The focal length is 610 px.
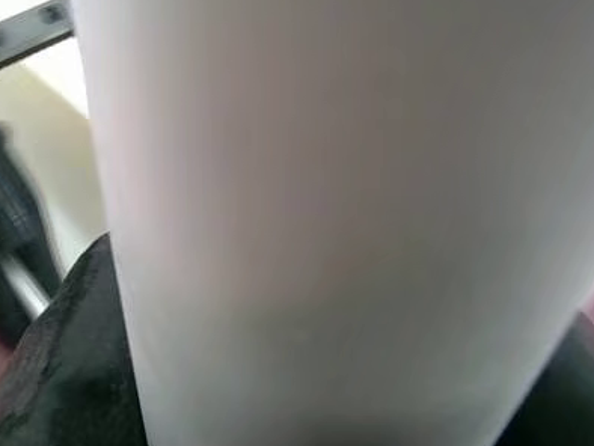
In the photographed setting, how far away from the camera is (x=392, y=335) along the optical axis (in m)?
0.064

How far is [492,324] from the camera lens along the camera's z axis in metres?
0.065

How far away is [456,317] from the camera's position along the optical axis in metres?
0.063

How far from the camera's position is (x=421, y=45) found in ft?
0.155

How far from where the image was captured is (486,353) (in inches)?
2.65

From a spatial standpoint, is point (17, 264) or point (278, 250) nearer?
point (278, 250)

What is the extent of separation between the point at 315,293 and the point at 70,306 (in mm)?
26

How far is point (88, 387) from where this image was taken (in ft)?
0.196

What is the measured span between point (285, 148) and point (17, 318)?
0.129 metres

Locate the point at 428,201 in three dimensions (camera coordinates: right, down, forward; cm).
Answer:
(1.1, -0.2, 5.5)

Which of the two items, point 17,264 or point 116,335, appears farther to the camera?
point 17,264

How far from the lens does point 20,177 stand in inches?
6.13

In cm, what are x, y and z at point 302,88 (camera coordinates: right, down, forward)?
(0.0, -1.1, 5.0)

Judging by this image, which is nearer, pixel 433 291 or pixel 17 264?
pixel 433 291

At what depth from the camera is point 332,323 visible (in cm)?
6.3

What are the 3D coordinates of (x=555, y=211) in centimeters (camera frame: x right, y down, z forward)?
(2.3, -0.1, 5.8)

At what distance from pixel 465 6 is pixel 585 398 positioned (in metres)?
0.047

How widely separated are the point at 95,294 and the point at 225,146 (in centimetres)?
2.5

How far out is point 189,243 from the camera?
0.061m

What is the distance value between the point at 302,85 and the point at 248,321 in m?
0.026
